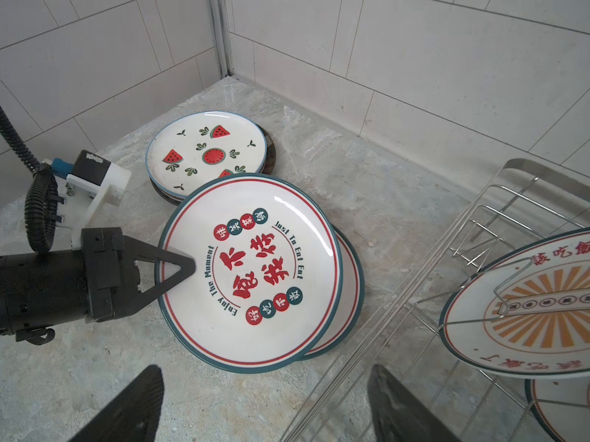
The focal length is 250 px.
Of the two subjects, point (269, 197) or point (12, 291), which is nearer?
point (12, 291)

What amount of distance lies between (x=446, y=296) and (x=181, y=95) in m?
0.682

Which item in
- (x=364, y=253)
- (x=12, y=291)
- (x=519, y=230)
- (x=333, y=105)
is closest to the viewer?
(x=12, y=291)

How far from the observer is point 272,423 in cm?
24.9

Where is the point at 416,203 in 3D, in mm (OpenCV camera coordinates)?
(189, -23, 435)

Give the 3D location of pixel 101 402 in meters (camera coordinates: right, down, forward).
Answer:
(-0.219, 0.192, 0.240)

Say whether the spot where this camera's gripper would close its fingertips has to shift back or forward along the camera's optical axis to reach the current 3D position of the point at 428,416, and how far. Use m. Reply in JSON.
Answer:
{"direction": "back", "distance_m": 0.018}

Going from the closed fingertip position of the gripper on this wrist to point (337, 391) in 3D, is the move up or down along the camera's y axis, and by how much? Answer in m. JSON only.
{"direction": "down", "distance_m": 0.121}

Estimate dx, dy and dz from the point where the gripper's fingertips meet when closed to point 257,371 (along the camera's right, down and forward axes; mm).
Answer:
(-22, 81, 140)

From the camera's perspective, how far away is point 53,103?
0.417 meters

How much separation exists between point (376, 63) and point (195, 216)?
0.391 meters

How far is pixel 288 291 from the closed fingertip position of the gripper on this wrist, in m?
0.184

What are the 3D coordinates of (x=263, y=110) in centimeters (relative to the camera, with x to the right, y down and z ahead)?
(-7.5, -22.7, 56.1)

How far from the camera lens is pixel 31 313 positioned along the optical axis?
5.83 inches

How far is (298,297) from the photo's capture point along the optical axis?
0.270 metres

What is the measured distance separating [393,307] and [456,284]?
9.4cm

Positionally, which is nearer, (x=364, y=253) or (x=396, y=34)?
(x=364, y=253)

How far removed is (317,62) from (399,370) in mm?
510

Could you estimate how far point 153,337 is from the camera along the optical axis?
0.282 meters

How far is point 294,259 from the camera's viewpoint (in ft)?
0.939

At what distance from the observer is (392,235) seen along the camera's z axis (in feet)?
1.301

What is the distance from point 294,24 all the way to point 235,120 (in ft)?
0.682

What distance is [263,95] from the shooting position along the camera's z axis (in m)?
0.591

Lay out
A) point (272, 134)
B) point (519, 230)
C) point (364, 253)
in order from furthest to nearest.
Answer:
point (272, 134)
point (519, 230)
point (364, 253)

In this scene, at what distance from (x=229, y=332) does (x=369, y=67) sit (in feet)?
1.512

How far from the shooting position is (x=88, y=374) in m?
0.252

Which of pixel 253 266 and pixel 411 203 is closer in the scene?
pixel 253 266
